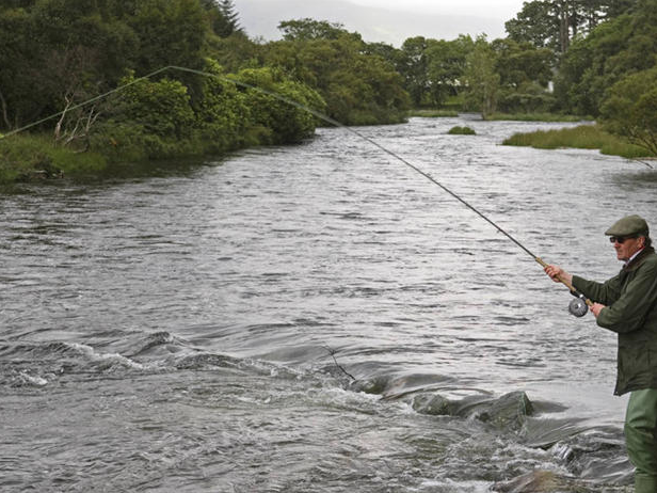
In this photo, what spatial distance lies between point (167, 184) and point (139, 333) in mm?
20053

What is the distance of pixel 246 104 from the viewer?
5551 centimetres

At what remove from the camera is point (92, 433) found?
8676mm

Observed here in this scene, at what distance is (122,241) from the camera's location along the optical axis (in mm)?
19875

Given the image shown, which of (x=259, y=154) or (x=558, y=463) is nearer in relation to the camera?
(x=558, y=463)

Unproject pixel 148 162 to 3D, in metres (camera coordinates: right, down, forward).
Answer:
(-7.12, -3.32, 40.79)

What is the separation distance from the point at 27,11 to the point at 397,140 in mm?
26283

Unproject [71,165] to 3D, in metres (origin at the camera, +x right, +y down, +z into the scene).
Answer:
(-8.69, -2.73, 34.97)

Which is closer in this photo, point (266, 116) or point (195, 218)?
point (195, 218)

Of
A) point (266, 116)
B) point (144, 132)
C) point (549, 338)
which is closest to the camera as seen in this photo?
point (549, 338)

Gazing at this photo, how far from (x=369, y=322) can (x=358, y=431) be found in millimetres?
4490

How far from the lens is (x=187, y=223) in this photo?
74.4 ft

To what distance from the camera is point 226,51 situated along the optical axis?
77770mm

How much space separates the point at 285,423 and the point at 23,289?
24.1 ft

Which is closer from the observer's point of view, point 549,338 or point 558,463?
point 558,463

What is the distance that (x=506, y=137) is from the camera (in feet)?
207

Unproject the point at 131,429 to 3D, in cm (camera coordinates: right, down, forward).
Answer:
(-168, 156, 879)

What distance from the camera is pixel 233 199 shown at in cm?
2785

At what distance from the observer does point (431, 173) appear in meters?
36.0

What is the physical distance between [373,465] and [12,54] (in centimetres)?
3258

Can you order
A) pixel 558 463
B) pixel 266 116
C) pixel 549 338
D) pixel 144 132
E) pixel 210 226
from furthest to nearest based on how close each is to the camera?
pixel 266 116
pixel 144 132
pixel 210 226
pixel 549 338
pixel 558 463

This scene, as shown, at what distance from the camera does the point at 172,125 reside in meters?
44.6

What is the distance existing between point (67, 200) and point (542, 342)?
17.4 meters
